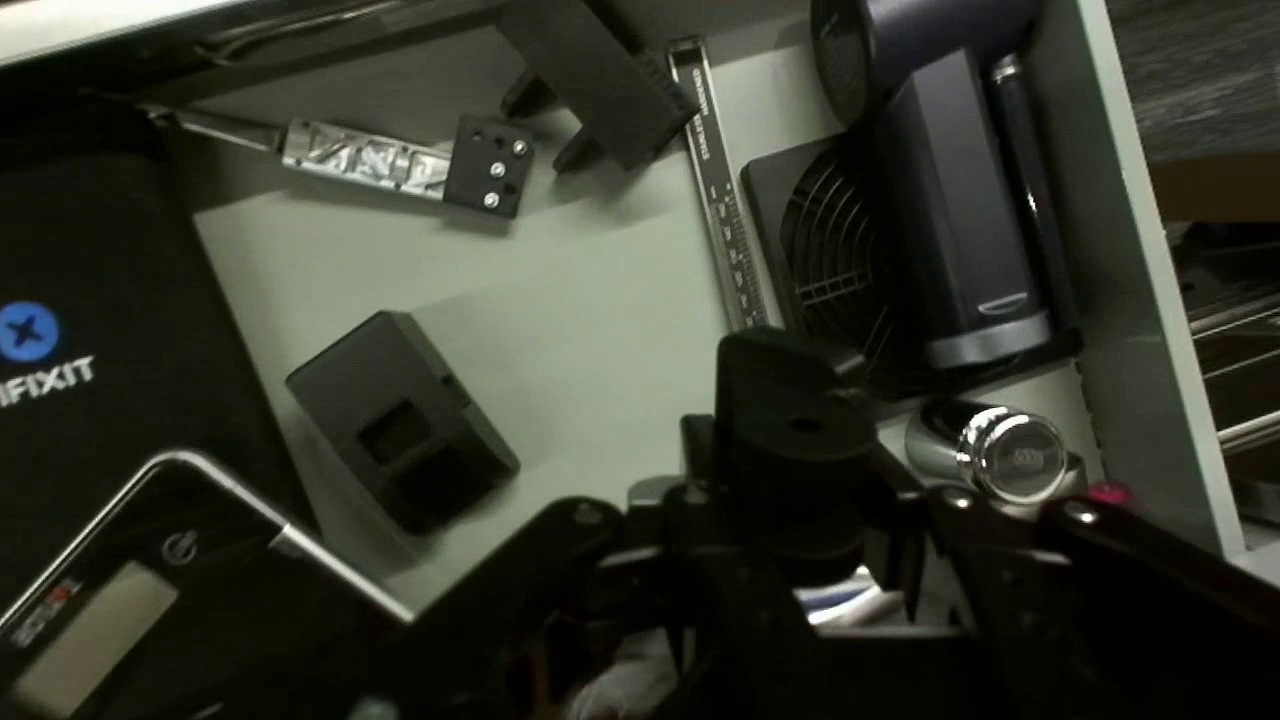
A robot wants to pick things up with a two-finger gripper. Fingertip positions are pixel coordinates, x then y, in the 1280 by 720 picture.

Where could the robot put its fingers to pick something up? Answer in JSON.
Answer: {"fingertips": [[323, 466], [498, 363]]}

